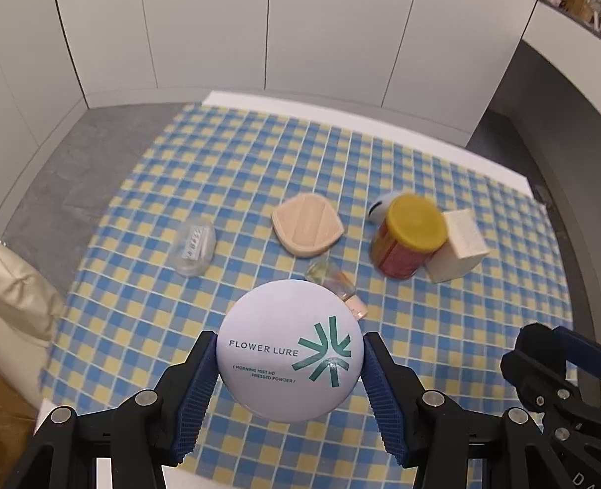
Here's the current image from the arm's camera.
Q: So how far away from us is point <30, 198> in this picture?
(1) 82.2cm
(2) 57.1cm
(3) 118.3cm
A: (1)
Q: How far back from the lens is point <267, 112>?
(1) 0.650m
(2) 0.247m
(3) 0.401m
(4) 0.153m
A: (3)
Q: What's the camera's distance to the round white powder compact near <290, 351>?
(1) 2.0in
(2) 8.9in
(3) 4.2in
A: (3)
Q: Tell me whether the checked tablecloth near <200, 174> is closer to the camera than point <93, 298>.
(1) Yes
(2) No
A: (2)
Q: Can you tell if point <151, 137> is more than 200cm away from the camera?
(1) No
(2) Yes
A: (1)
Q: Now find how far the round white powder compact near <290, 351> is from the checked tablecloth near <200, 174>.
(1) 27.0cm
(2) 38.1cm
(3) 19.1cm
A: (1)
